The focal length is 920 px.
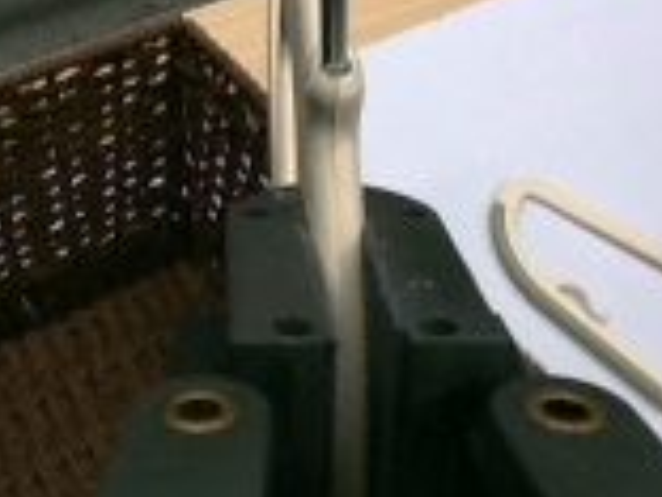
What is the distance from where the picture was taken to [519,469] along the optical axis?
0.07m

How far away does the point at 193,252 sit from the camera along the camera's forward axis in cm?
40.3

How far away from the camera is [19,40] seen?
4.755 feet

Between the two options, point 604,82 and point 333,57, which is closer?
point 333,57

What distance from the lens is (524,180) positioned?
0.47m

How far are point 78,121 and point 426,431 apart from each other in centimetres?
28.2

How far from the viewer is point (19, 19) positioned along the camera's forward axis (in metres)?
1.48

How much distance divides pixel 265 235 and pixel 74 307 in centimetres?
30.3

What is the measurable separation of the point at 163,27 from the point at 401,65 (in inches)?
8.54

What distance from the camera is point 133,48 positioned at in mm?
328

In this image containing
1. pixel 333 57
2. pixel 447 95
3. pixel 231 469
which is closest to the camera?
pixel 231 469

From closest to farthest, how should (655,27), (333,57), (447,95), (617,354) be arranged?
(333,57)
(617,354)
(447,95)
(655,27)

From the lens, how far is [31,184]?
0.34 metres

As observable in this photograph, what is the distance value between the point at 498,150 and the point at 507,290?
91mm

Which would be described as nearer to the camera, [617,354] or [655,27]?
[617,354]

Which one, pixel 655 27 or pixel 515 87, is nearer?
pixel 515 87

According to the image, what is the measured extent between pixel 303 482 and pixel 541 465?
23mm

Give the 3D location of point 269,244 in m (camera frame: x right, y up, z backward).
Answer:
(-0.007, 0.001, -0.096)

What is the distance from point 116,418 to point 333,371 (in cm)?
29.1

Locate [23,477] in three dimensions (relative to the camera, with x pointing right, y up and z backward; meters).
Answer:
(-0.113, -0.084, -0.334)

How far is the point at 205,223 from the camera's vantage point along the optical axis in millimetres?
388

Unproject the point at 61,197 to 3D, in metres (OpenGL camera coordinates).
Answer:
(-0.107, 0.020, -0.358)

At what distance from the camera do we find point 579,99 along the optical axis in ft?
1.72
